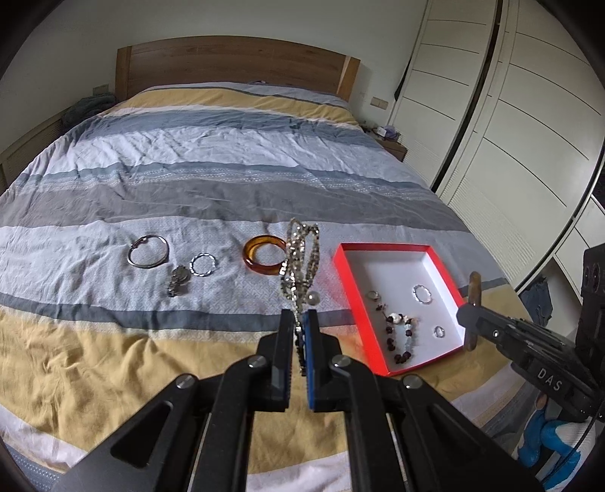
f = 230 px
farther object (the spot at pixel [247, 129] | the spot at pixel [447, 202]) = spot at pixel [447, 202]
camera distance difference the spot at pixel [273, 234] vs the spot at pixel [160, 323] (cm) = 16
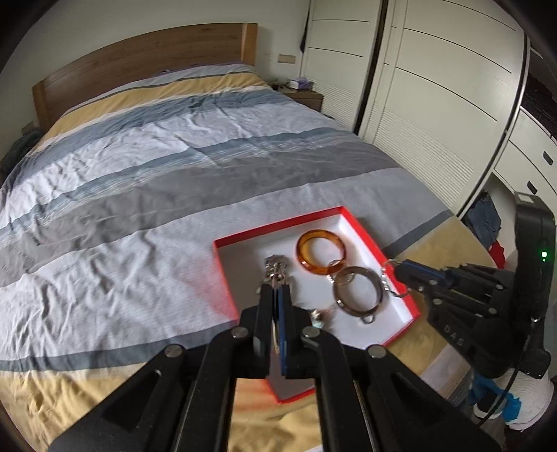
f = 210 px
farther object (the spot at pixel [256, 82] | the spot at pixel [405, 317]) = spot at pixel [256, 82]
camera distance difference the spot at pixel [325, 224] vs the spot at pixel [243, 388] (cm) = 15
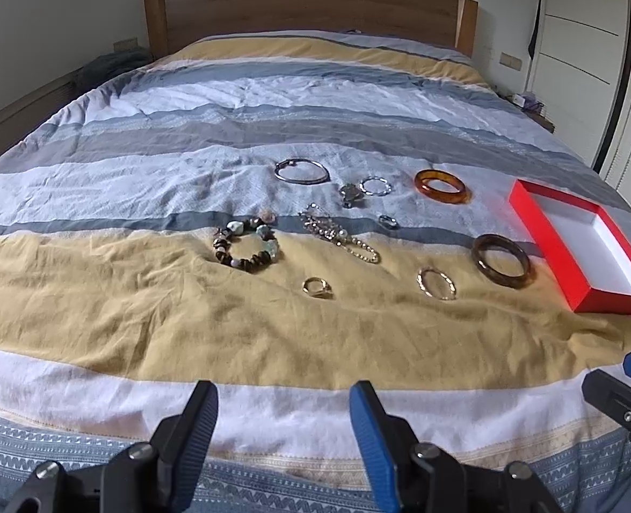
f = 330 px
farther object (the spot at pixel [350, 52] | the spot at pixel [112, 99]) = spot at pixel [350, 52]
camera distance difference the spot at pixel [182, 105] vs the spot at pixel [497, 323] (cm) = 43
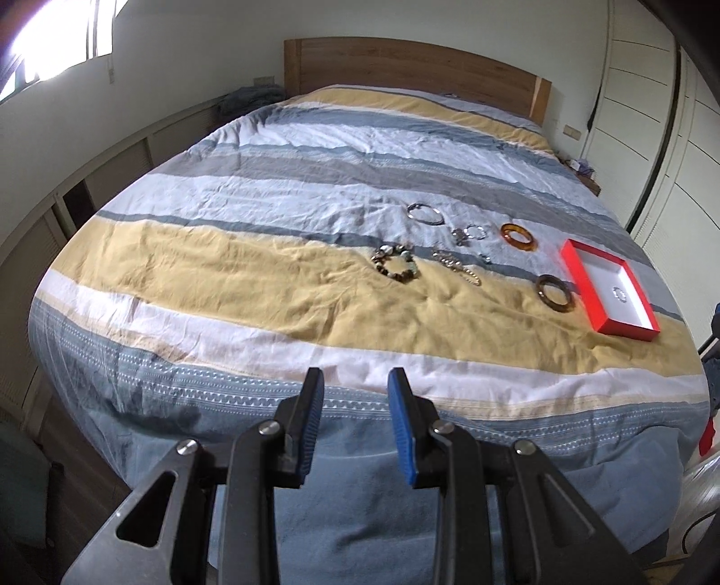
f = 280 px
farther object (the spot at pixel [355, 90] | the spot at pixel [571, 249]) = spot at pixel [355, 90]
camera distance difference the spot at pixel [569, 157] vs the spot at pixel [504, 175] (cm) = 79
